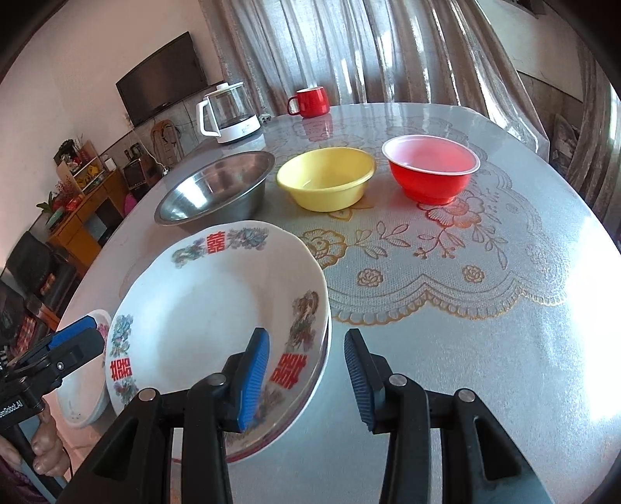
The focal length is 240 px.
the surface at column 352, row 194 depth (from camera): 23.9 centimeters
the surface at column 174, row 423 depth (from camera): 6.2 centimeters
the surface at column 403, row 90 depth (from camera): 124.4 centimeters
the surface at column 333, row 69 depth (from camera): 120.8 centimeters
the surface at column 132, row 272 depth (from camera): 28.6 centimeters
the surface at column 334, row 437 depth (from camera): 12.0 centimeters
